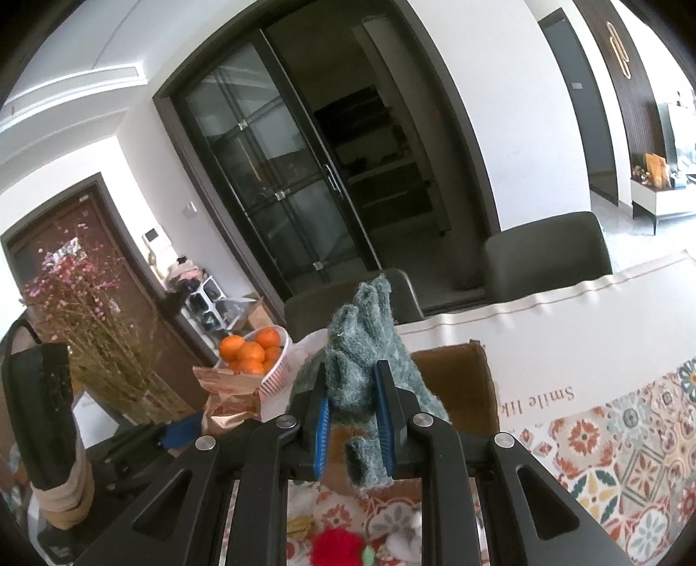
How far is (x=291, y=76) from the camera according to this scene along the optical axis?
3.412ft

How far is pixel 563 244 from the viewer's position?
0.487 m

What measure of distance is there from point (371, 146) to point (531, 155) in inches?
91.03

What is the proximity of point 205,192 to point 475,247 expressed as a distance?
174.0 cm

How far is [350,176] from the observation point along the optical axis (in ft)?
9.909

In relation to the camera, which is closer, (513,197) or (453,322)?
(453,322)

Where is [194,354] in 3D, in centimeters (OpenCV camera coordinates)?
(-130.1, 45.0, 190.7)

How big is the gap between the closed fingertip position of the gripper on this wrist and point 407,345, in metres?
0.449

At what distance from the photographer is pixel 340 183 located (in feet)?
4.437

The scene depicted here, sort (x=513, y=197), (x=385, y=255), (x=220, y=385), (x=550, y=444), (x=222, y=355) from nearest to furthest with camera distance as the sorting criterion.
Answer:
1. (x=220, y=385)
2. (x=550, y=444)
3. (x=222, y=355)
4. (x=513, y=197)
5. (x=385, y=255)

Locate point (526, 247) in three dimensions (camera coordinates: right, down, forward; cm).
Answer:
(40.7, -12.2, 52.4)

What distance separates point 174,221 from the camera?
1.591 m

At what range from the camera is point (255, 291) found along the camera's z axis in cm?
182.2

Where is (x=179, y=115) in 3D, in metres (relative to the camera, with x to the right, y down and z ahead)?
(-1.141, -1.221, 1.176)

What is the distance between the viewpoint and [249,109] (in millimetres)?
1167

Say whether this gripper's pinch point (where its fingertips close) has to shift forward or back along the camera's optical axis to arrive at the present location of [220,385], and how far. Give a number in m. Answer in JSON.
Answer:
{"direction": "forward", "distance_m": 0.027}

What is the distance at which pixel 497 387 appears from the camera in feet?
1.255

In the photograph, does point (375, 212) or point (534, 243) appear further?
point (375, 212)

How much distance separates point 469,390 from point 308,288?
5.254 ft

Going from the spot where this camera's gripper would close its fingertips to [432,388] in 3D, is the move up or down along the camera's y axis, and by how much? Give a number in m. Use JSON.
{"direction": "down", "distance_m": 0.087}

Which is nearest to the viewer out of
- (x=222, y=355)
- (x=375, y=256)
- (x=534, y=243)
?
(x=534, y=243)

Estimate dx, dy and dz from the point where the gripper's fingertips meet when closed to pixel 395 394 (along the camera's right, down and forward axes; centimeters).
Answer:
(1.4, -0.3, -4.0)

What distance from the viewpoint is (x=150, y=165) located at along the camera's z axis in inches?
51.95

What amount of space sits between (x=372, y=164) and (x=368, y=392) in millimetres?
3335

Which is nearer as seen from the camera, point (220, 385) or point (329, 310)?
point (220, 385)

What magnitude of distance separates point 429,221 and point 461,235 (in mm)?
1478

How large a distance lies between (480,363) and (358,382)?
0.825 ft
